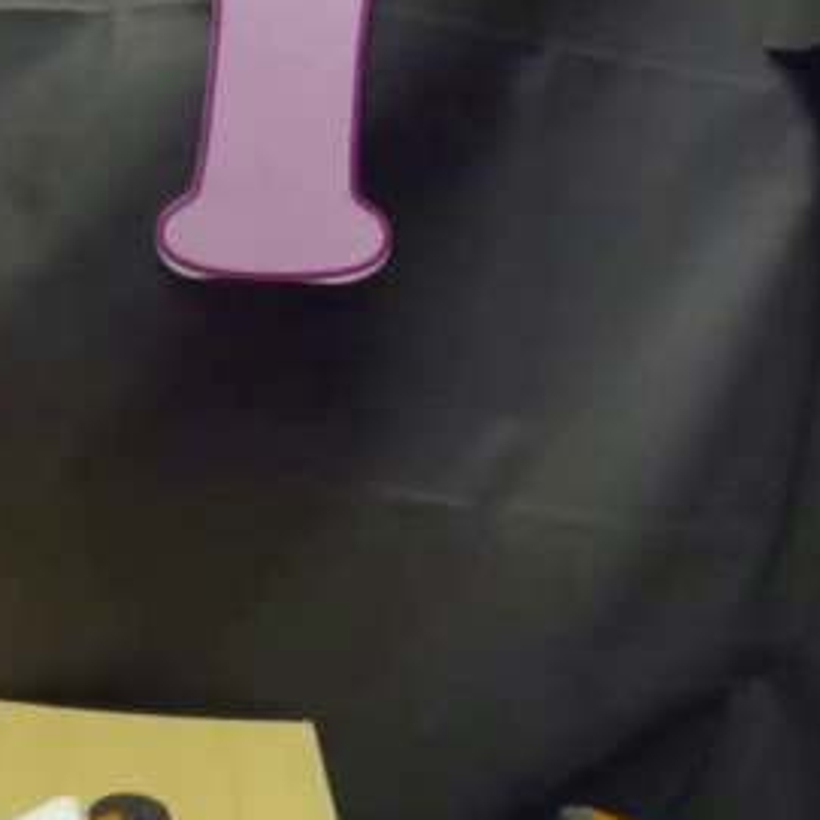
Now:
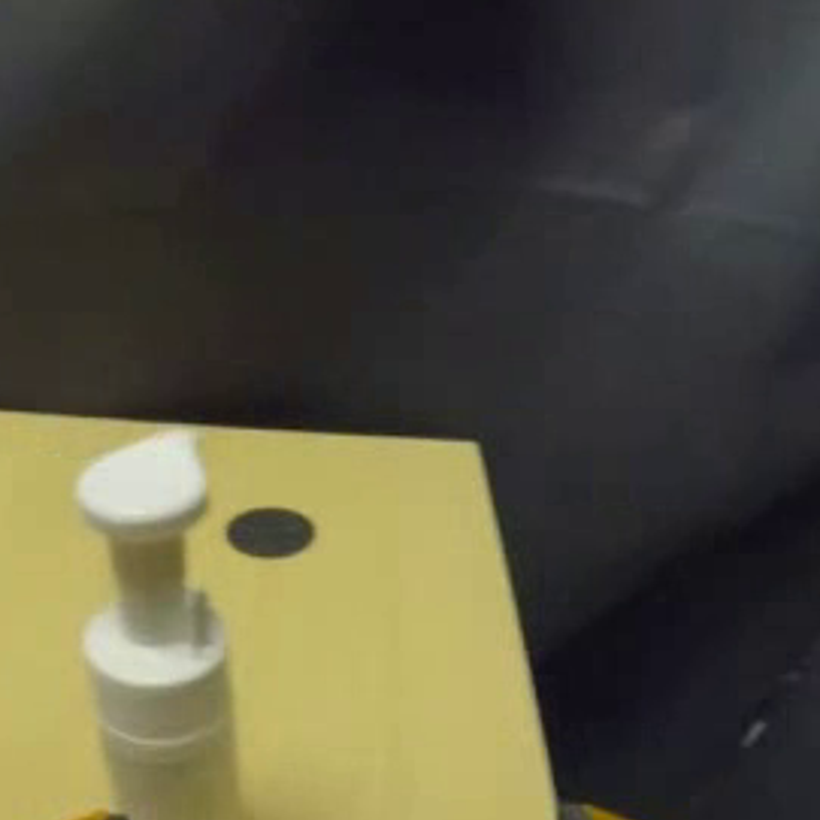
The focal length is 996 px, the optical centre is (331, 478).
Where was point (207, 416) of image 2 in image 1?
[66, 699]
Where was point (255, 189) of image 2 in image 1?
[107, 493]
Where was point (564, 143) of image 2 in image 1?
[396, 450]
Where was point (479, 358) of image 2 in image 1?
[315, 648]
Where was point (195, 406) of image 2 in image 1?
[55, 690]
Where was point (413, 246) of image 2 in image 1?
[254, 548]
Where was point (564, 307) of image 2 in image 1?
[396, 600]
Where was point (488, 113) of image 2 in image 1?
[326, 423]
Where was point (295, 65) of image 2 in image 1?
[147, 376]
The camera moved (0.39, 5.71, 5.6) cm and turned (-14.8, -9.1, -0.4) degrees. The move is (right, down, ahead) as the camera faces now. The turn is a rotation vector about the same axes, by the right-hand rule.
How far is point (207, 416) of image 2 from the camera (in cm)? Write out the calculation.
In image 1: (66, 699)
Lens distortion: too large to triangulate
Depth by eye ~ 82.3 cm
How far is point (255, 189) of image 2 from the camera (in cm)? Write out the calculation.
In image 1: (107, 493)
Lens distortion: too large to triangulate
Depth by eye ~ 71.8 cm
